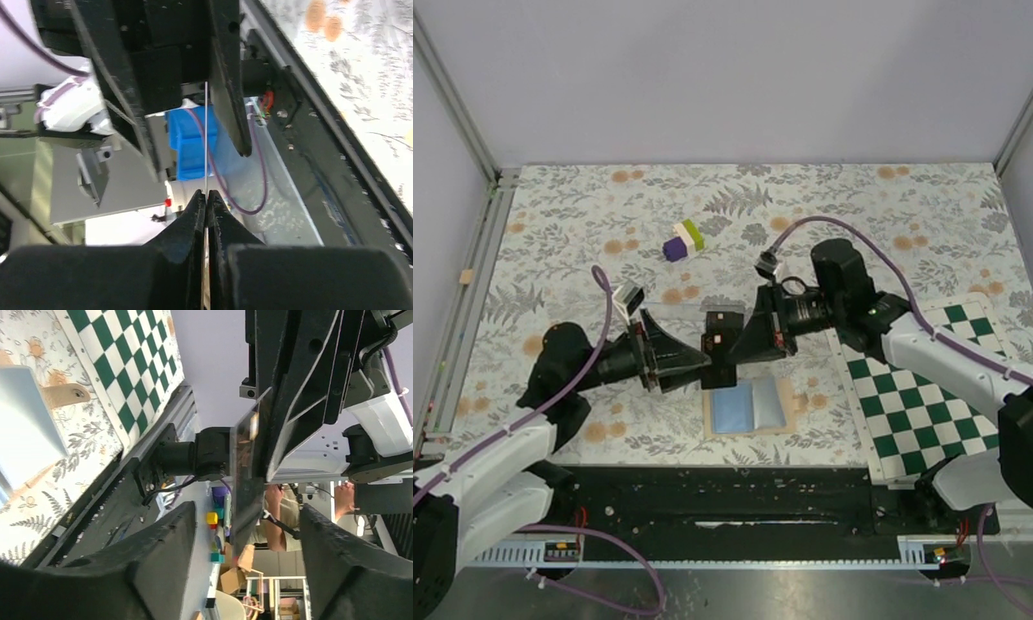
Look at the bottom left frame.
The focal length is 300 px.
Is the gripper more to the left than the card holder at pixel (2, 419) is? Return JSON.
Answer:
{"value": false}
